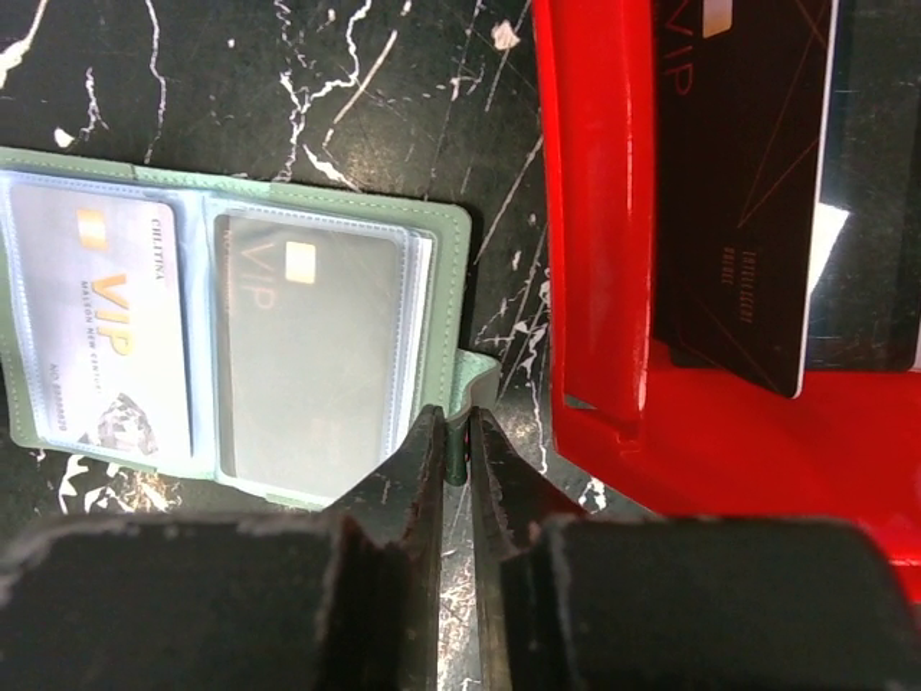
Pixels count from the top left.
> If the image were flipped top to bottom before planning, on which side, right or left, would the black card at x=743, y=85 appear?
right
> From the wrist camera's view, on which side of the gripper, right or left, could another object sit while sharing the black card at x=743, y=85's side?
right
